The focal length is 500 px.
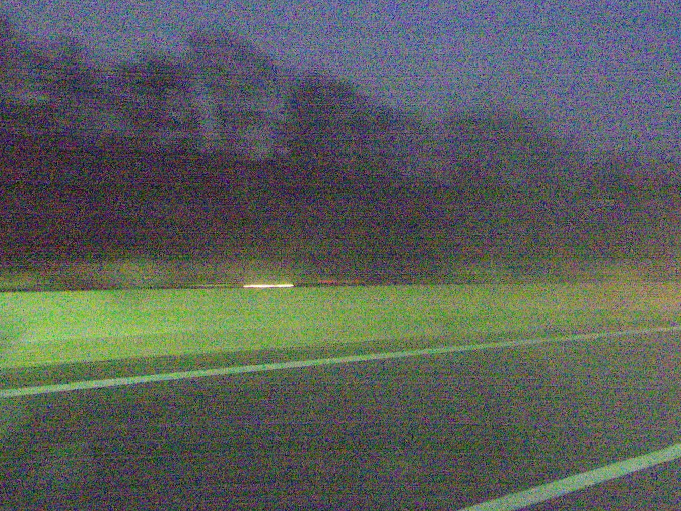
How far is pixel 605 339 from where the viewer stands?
27.8ft

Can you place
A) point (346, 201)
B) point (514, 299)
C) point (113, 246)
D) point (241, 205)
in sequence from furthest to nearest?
1. point (346, 201)
2. point (241, 205)
3. point (113, 246)
4. point (514, 299)

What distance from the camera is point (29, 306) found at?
6.53m

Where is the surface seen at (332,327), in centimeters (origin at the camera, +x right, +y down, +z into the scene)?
(-12, 115, 830)

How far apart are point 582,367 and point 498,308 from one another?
3624mm

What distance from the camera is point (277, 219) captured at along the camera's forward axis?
120 feet

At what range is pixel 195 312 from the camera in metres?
7.44

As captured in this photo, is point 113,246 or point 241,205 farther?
point 241,205

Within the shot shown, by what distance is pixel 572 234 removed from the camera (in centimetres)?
4871

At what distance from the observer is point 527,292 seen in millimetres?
10568

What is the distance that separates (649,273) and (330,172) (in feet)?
115

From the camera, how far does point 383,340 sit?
8.38 metres

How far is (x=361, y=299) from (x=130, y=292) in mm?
3688

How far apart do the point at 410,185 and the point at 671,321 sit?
4278 centimetres

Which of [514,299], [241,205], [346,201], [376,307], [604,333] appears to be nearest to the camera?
[376,307]

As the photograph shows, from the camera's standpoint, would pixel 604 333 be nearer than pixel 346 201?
Yes

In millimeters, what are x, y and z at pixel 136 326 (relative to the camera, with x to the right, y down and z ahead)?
(-2815, 946, 7030)

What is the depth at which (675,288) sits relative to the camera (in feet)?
43.3

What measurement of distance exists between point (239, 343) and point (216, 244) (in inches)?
1086

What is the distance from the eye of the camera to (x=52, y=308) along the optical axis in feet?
21.7

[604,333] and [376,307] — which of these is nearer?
[376,307]

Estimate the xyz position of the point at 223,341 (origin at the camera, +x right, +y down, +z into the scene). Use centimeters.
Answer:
(-171, 122, 742)

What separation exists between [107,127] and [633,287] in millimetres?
31279
